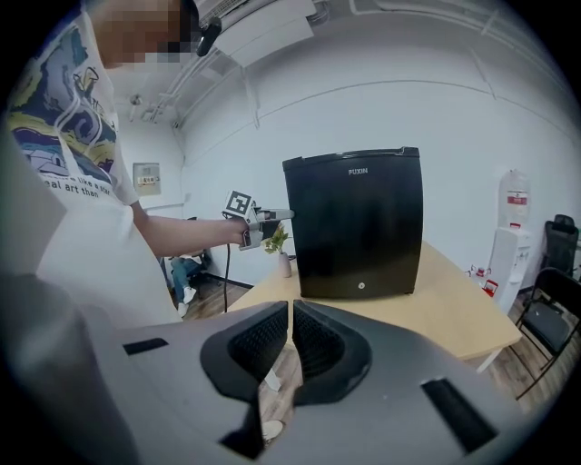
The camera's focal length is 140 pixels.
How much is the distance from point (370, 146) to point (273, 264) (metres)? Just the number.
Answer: 1.51
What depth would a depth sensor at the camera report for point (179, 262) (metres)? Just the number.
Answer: 1.49
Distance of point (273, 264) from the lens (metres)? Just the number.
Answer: 1.58
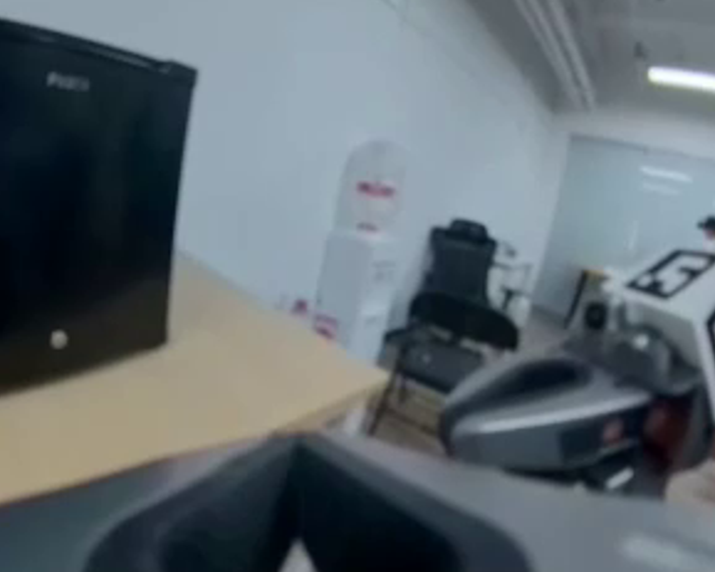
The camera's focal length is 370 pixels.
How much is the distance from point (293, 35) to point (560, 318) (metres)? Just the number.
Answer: 4.47
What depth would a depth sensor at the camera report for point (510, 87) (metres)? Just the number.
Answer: 3.29
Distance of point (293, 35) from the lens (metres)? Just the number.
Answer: 1.38
